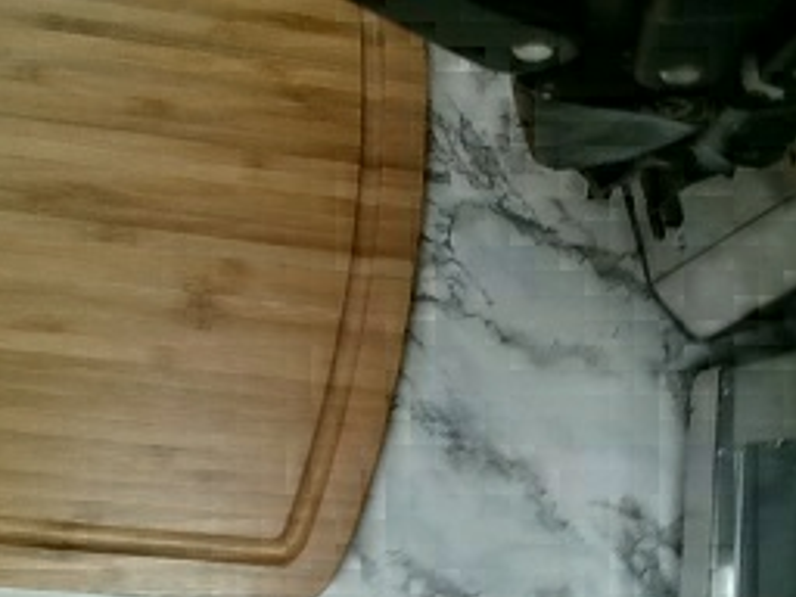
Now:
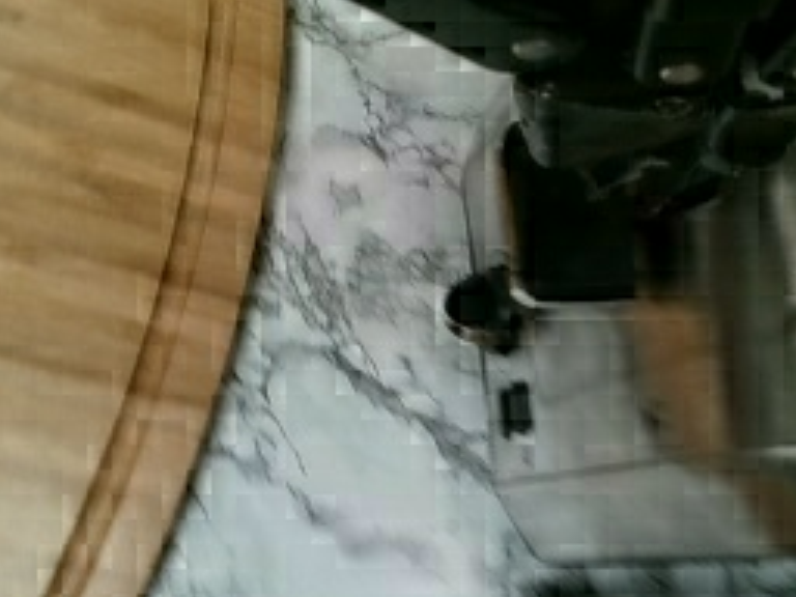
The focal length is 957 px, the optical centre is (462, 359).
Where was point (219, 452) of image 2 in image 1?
[422, 298]
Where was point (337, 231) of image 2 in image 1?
[483, 105]
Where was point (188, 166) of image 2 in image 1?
[361, 69]
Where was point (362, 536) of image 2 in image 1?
[545, 348]
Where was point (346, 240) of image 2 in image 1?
[492, 112]
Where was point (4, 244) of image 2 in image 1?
[235, 153]
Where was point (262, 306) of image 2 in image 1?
[435, 177]
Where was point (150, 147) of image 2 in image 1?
[329, 59]
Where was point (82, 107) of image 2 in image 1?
[271, 35]
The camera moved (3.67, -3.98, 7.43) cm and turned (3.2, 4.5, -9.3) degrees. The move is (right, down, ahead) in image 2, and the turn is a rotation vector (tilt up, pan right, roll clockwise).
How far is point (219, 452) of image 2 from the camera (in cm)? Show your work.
Match in image 1: (422, 298)
Lens distortion: small
With the camera's turn undone = (422, 298) rotated by (-3.2, -4.5, 9.3) degrees = (353, 339)
Shift in x = 353 - 219 = 134 px
Pixels from centre = 353 - 462 = -109 px
Depth = (focal length * move right - pixels from centre * move ahead) / shift = (957 * 3.67 - (-109) * 7.43) / 134 = (3512.19 - (-809.87)) / 134 = 4322.06 / 134 = 32.3 cm
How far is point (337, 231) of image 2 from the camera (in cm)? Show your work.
Match in image 1: (483, 105)
Lens distortion: small
With the camera's turn undone = (483, 105) rotated by (-3.2, -4.5, 9.3) degrees = (444, 162)
Shift in x = 444 - 337 = 107 px
Pixels from centre = 444 - 462 = -18 px
Depth = (focal length * move right - pixels from centre * move ahead) / shift = (957 * 3.67 - (-18) * 7.43) / 107 = (3512.19 - (-133.74)) / 107 = 3645.93 / 107 = 34.1 cm
